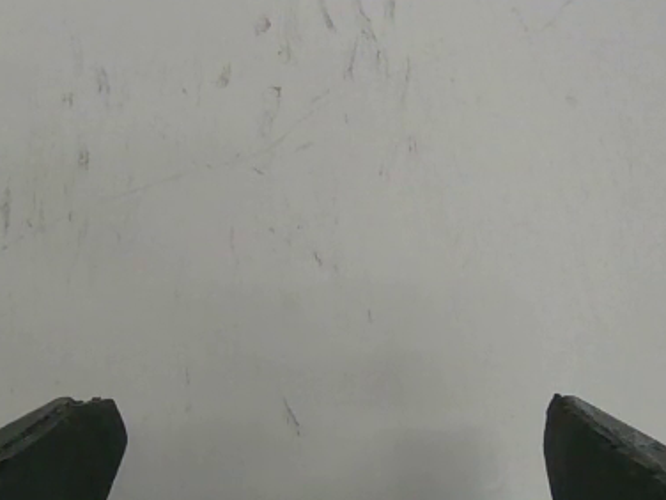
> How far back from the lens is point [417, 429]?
That's 19.5 centimeters.
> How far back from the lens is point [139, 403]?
That's 19.7 centimeters.
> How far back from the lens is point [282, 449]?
That's 19.2 centimeters.
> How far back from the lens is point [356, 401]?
That's 19.8 centimeters.
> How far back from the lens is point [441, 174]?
That's 22.5 centimeters.
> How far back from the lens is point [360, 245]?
That's 21.6 centimeters.
